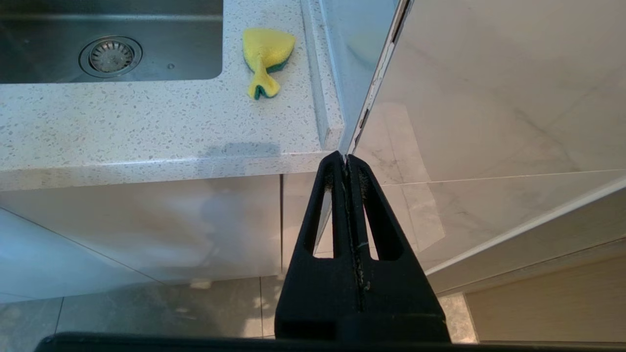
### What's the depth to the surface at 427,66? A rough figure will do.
200 mm

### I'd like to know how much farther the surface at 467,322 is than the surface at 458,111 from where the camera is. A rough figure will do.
941 mm

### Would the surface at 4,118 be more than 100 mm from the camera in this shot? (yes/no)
yes

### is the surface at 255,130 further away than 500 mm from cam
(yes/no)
no

